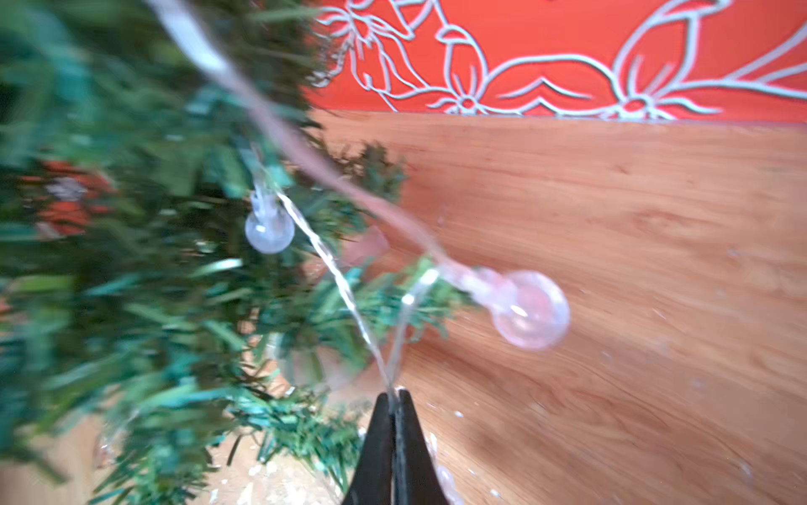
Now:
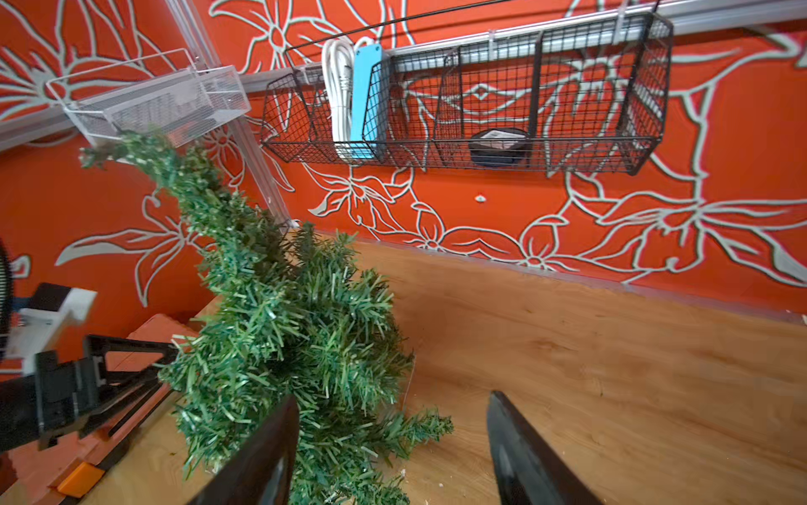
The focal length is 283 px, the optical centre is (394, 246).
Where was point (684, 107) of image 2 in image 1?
out of view
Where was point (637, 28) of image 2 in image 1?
out of view
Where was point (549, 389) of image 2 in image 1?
[663, 283]
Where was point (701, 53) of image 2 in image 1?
out of view
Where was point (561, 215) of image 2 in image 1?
out of view
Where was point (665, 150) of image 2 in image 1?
out of view
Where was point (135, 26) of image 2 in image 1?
out of view
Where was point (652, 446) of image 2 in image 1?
out of view
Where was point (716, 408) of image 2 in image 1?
out of view
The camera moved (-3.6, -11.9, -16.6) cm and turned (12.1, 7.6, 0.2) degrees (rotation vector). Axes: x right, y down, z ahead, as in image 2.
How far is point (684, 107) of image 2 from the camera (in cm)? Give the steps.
Match in image 1: out of view, so can't triangulate
Depth ≈ 37.2 cm
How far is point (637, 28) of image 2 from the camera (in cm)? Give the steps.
Match in image 1: out of view, so can't triangulate
Depth ≈ 32.4 cm
